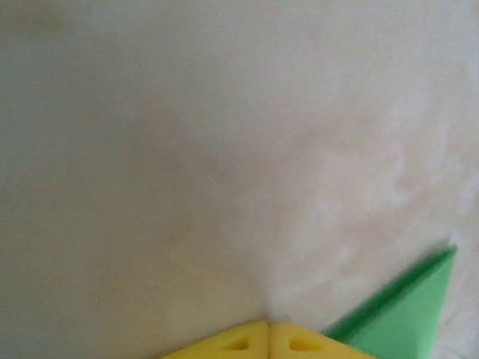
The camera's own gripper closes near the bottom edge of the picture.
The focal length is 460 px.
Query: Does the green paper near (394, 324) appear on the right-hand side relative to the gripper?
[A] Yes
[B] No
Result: A
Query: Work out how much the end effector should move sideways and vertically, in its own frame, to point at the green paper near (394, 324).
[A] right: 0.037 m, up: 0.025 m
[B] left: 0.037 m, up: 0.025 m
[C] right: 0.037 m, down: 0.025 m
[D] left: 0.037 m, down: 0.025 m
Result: C
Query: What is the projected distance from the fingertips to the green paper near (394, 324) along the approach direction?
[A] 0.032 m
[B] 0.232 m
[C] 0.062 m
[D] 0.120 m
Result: A
